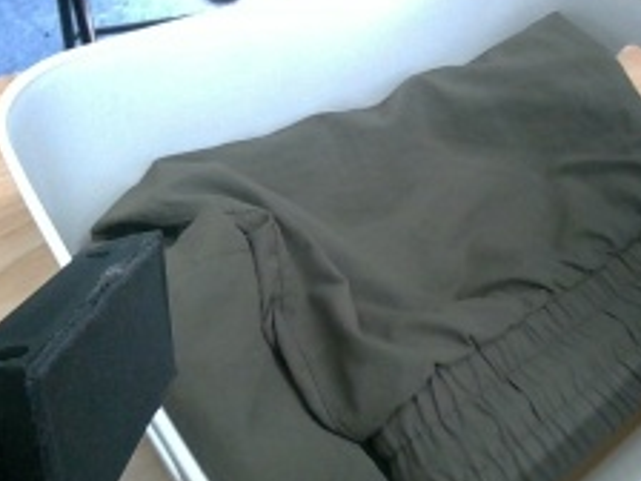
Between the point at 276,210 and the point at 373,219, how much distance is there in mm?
57

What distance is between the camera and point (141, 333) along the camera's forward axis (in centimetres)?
8.7

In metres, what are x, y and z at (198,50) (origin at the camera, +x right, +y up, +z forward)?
(-0.045, 0.070, 0.234)

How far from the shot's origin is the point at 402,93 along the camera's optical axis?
0.966 ft

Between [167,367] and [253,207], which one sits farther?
[253,207]

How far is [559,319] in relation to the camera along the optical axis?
221 mm

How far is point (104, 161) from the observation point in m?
0.231

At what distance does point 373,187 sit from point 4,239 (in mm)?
161

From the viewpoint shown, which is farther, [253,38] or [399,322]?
[253,38]

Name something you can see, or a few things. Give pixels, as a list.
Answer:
- shorts (433, 282)

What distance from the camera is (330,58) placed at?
272 millimetres

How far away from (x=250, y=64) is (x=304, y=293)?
0.315 ft

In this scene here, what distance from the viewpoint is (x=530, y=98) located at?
0.941ft

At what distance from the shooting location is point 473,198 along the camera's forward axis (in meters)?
0.280

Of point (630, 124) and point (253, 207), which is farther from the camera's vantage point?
point (630, 124)

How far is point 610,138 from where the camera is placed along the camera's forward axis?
27.8 centimetres

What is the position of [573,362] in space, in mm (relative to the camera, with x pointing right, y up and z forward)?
(87, -42, 208)
